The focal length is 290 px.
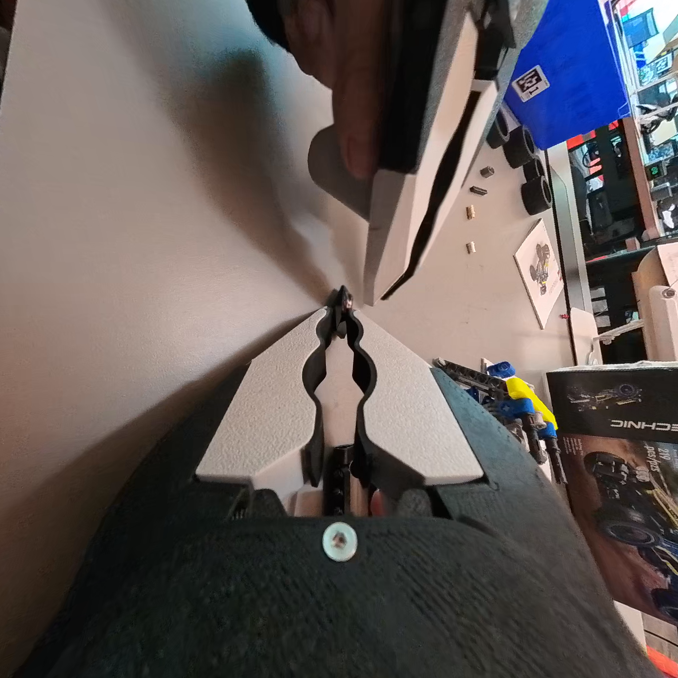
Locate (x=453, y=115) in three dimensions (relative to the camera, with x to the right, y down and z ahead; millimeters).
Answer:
(40, -79, 103)

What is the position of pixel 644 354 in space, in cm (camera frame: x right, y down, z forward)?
(130.9, 6.7, 125.4)

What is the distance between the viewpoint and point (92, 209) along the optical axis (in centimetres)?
9.9

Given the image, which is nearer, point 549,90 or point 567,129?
point 549,90

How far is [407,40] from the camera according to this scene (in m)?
0.080

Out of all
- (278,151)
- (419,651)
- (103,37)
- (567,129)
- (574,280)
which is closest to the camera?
(419,651)

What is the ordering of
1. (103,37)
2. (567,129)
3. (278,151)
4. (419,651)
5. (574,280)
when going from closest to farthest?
1. (419,651)
2. (103,37)
3. (278,151)
4. (567,129)
5. (574,280)

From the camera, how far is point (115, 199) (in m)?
0.103

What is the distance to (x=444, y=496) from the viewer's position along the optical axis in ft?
0.198

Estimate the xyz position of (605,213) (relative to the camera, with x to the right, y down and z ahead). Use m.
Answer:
(1.313, -0.620, 1.439)

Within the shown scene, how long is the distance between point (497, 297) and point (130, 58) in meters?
0.309

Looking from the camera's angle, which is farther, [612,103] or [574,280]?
[574,280]

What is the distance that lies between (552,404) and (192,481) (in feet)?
1.306

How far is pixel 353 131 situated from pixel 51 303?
11.5cm

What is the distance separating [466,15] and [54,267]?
0.464ft

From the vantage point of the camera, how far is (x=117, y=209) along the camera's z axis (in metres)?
0.103

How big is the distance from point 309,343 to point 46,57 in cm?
12.8

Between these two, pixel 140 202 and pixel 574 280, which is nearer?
pixel 140 202

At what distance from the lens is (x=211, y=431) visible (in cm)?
7.3

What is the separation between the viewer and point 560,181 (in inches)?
21.15

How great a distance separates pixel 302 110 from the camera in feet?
0.538

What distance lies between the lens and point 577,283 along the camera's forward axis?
51.4 cm

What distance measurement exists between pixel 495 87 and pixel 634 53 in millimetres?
6936
